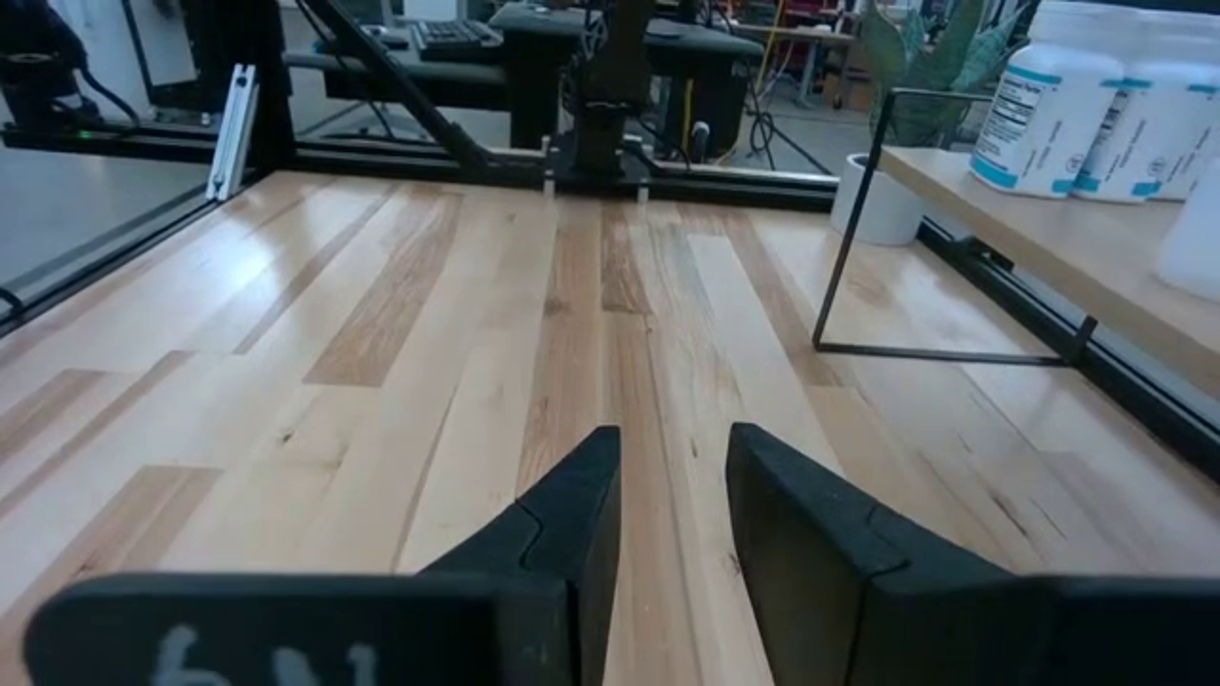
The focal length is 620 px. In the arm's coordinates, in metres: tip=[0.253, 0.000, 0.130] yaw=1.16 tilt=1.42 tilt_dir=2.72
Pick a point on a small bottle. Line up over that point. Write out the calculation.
Small bottle: at (1064, 75)
Spot straight below the gripper: below the image
Gap right in the image ≈ 0.187 m
Gap up in the image ≈ 0.219 m
Image right, in the arm's axes = (cos(yaw), sin(yaw)) = (cos(1.16), sin(1.16)) = (0.399, 0.917)
Image up, in the arm's axes = (-sin(yaw), cos(yaw)) = (-0.917, 0.399)
Move = gap right × image right + gap up × image up = 0.187 × (0.399, 0.917) + 0.219 × (-0.917, 0.399) = (-0.126, 0.259) m
Goal = tip + move = (0.253, 0.000) + (-0.126, 0.259) = (0.127, 0.259) m
Length of the move = √((-0.126)² + 0.259²) = 0.288 m
Already lined up (within 0.02 m)? 0.288 ≥ 0.02, so no
